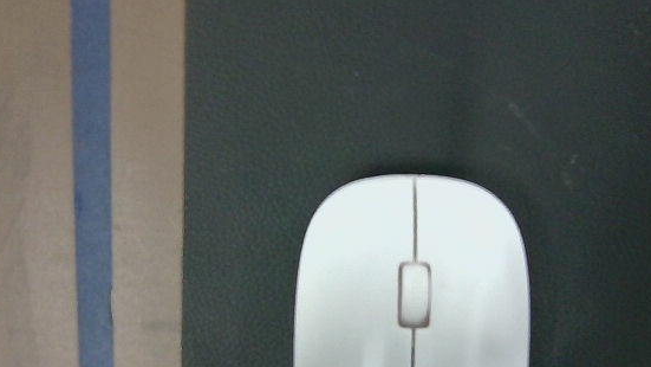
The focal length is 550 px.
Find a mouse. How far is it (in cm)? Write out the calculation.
Position in the image: (414, 300)
Opposite edges: (294, 346), (528, 346)
Size in the image = 528 - 294 = 234 px
Actual size ≈ 5.8 cm
Depth = focal length * actual size / size in the image = 550 * 5.8 / 234 = 13.6 cm
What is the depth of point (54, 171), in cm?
14.7
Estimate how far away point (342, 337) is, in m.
0.133
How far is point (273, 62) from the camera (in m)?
0.140
